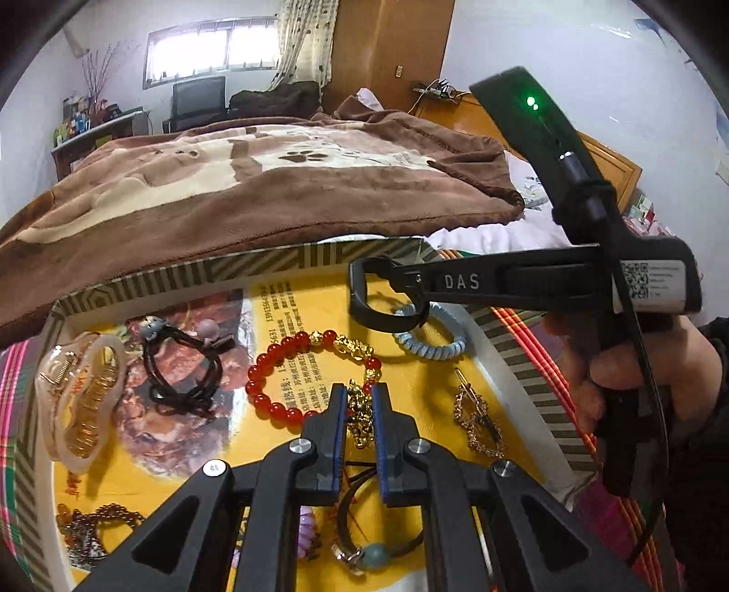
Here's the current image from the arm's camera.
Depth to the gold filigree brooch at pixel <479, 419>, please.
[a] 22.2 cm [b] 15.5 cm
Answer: [b] 15.5 cm
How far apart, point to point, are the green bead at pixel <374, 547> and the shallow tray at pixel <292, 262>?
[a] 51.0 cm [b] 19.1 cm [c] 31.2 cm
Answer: [b] 19.1 cm
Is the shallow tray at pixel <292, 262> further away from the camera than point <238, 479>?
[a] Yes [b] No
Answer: [a] Yes
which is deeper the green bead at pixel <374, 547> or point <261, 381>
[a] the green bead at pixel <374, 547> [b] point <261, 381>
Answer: [b] point <261, 381>
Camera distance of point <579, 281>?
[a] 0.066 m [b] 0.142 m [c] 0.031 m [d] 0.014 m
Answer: [a] 0.066 m
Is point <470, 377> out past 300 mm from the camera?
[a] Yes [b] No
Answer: [b] No
